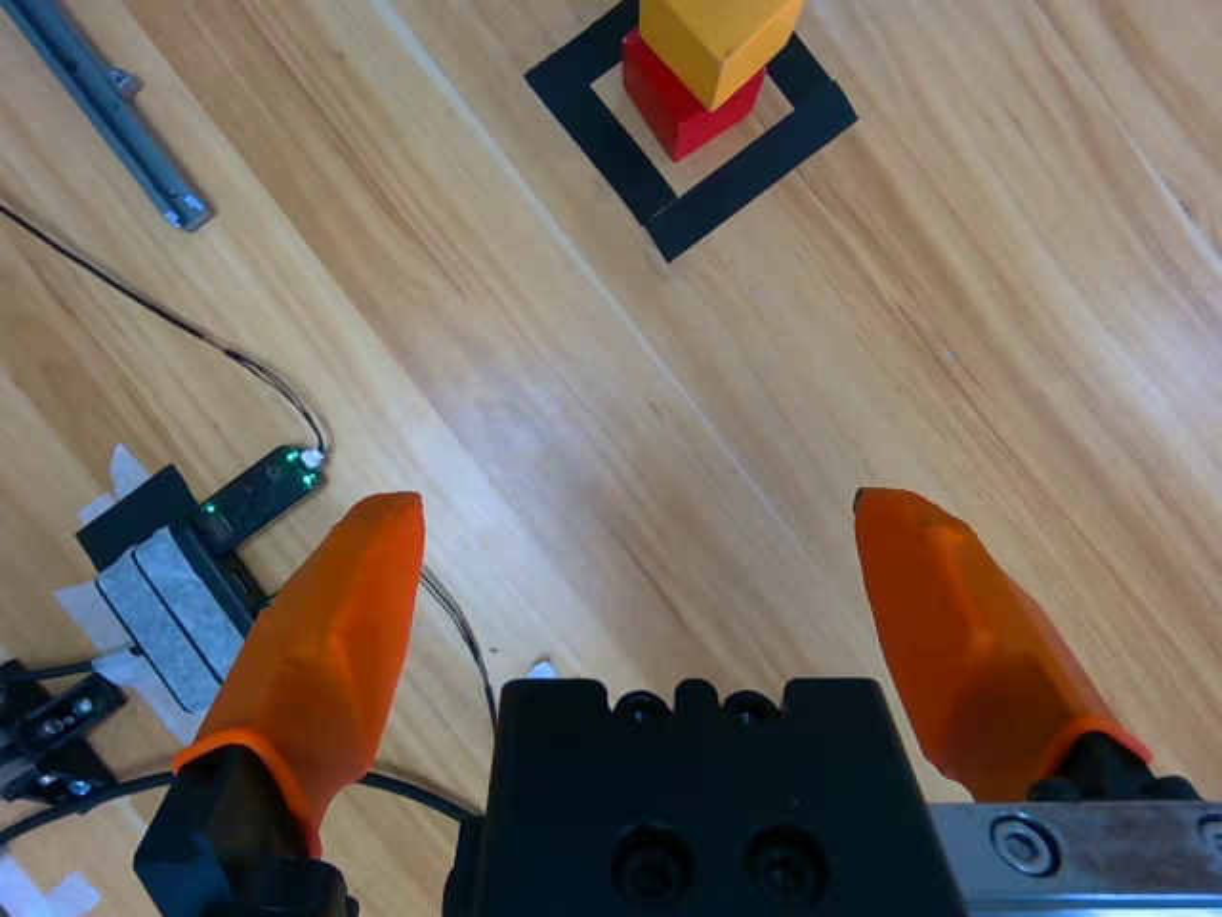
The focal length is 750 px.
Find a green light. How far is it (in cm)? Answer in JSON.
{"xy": [251, 493], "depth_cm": 31.9}
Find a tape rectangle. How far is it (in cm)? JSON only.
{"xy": [716, 191], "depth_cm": 32.2}
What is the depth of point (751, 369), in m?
0.326
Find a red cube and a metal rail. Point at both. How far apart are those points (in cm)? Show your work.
Red cube: pixel (678, 106), depth ~ 28.1 cm
Metal rail: pixel (115, 113), depth ~ 30.9 cm
Gap in the image plane ~ 23.3 cm
Depth gap = 30.9 - 28.1 = 2.8 cm
Straight-line distance = sqrt(gap in the image plane**2 + depth gap**2) = sqrt(23.3**2 + 2.8**2) = 23.5 cm
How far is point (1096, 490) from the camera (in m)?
0.327
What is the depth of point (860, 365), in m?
0.325
